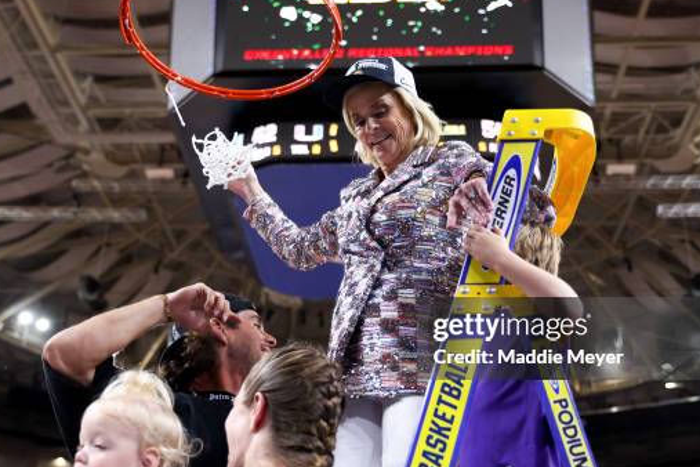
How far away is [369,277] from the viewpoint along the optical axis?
2.36 m

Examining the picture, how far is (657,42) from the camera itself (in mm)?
8798

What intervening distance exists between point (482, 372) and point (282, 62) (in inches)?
113

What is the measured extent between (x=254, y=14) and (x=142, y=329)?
2.86 meters

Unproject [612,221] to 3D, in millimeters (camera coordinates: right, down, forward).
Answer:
(3211, -143, 12851)

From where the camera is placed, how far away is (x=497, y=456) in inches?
81.9

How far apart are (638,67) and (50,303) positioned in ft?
28.7

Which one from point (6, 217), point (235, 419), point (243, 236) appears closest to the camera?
point (235, 419)

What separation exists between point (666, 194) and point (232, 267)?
224 inches

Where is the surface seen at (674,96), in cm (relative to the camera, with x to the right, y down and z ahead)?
(300, -127, 973)

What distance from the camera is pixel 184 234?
1408 cm

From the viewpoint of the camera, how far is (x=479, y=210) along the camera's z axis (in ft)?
7.17

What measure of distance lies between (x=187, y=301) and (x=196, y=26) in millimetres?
2901

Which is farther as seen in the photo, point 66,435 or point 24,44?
point 24,44

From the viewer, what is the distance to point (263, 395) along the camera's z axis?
1.71 metres

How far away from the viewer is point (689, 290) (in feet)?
43.3

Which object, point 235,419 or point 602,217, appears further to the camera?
point 602,217

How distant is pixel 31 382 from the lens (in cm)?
1252

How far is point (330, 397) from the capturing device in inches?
68.2

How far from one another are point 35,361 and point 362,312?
1192 cm

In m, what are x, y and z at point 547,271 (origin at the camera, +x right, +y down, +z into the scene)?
(0.42, 0.08, 2.25)

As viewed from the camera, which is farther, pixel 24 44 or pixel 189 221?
pixel 189 221

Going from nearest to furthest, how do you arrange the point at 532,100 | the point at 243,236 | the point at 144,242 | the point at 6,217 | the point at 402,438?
1. the point at 402,438
2. the point at 532,100
3. the point at 243,236
4. the point at 6,217
5. the point at 144,242
